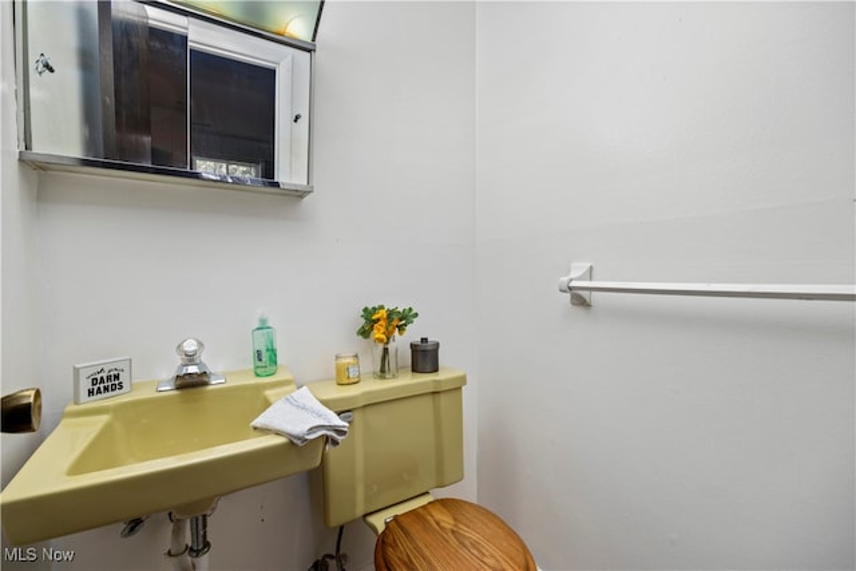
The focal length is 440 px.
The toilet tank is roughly 45 centimetres across.
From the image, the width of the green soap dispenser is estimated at 6 centimetres.
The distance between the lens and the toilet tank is 133 centimetres.
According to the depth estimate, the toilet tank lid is 131 centimetres from the camera.
